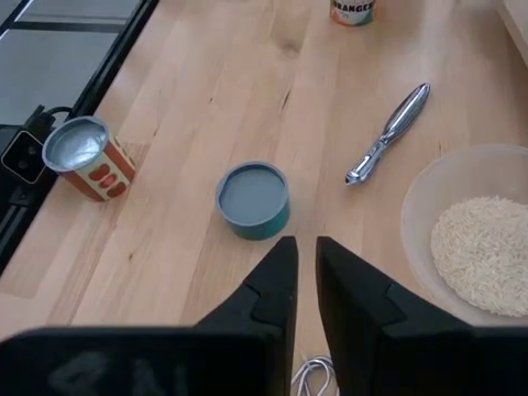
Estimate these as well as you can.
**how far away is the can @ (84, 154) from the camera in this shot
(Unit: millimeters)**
About 330 millimeters.

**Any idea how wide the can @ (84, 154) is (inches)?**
2.3 inches wide.

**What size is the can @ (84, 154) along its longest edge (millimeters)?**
It measures roughly 85 millimeters.

